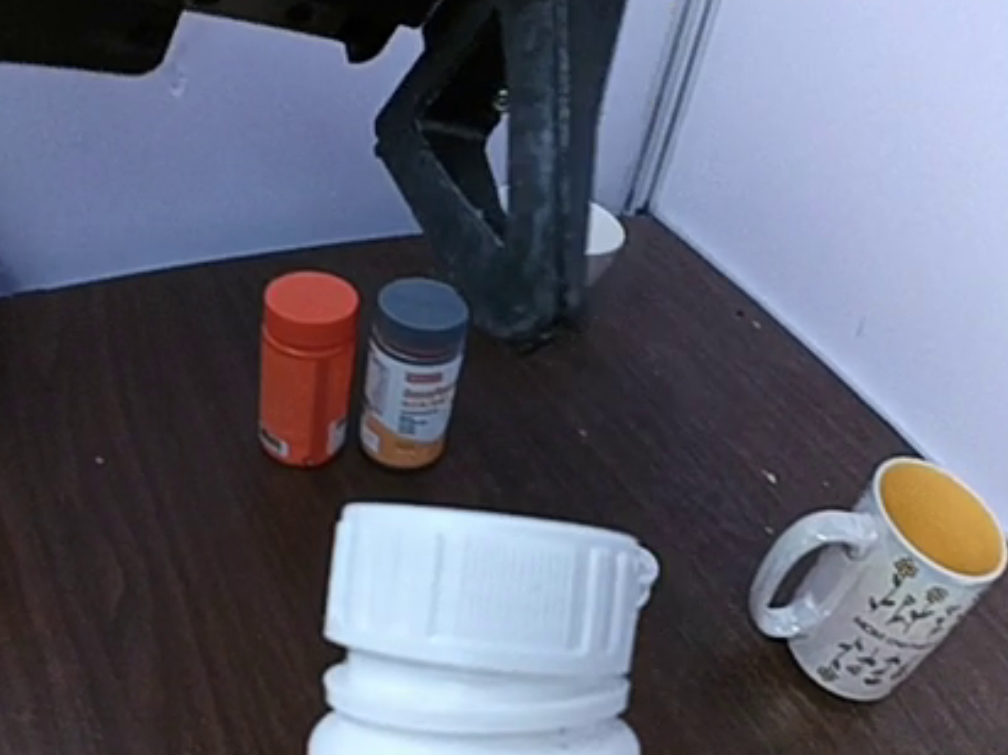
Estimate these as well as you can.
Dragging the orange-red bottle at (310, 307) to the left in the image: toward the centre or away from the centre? away from the centre
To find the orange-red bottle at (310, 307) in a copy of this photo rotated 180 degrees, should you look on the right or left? right
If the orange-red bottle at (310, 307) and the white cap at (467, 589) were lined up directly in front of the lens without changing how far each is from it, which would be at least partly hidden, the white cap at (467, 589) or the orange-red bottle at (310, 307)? the orange-red bottle
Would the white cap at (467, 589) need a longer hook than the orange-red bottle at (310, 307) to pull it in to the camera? no
